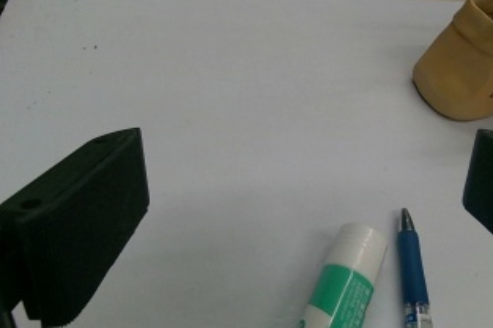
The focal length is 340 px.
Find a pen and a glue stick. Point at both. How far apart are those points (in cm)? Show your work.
Pen: pixel (415, 287), depth ~ 17.2 cm
Glue stick: pixel (341, 300), depth ~ 14.7 cm
Offset across the image ~ 4.2 cm
Depth offset = 17.2 - 14.7 = 2.5 cm
Total distance = sqrt(offset across the image**2 + depth offset**2) = sqrt(4.2**2 + 2.5**2) = 4.9 cm
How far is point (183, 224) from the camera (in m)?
0.178
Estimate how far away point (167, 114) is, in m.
0.222
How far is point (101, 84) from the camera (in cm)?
22.7
